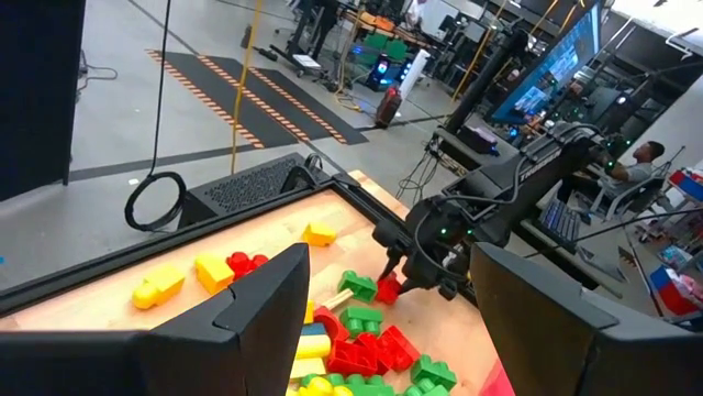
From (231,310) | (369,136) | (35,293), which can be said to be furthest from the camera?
(369,136)

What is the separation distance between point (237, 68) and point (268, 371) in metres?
3.799

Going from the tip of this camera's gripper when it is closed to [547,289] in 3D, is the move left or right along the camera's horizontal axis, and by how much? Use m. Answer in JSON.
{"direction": "right", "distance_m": 0.029}

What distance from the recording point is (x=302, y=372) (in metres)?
0.460

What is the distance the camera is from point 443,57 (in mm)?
4612

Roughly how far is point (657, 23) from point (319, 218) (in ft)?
16.420

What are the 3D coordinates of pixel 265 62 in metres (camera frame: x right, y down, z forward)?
(-1.009, -1.579, 4.015)

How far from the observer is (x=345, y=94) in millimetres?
4448

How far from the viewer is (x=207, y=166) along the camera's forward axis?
2064 millimetres

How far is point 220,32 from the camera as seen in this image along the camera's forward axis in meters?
4.081

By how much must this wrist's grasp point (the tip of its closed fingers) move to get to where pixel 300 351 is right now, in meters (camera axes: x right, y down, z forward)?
(-0.081, 0.178, 0.358)

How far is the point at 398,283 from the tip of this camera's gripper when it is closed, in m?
0.577

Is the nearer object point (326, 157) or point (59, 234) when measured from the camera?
point (59, 234)

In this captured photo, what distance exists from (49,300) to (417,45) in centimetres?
490.8

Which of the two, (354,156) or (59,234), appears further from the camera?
(354,156)

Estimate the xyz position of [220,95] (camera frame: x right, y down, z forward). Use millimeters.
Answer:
(-1076, -855, 2844)

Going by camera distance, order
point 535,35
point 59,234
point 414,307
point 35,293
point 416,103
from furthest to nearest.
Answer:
point 416,103
point 59,234
point 535,35
point 414,307
point 35,293

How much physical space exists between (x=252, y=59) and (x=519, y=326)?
4.304m

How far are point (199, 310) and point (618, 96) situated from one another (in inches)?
196.00

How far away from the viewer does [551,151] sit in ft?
1.930

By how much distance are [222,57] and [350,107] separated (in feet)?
4.779

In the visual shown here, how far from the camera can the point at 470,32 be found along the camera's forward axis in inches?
172.24

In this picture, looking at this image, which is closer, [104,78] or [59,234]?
[59,234]

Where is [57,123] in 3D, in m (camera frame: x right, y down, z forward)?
(-1.132, -0.298, 1.343)

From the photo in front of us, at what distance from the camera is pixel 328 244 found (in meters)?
0.709

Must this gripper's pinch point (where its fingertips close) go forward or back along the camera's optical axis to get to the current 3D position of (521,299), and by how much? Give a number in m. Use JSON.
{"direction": "back", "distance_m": 0.033}

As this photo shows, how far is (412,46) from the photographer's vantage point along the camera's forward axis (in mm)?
4717
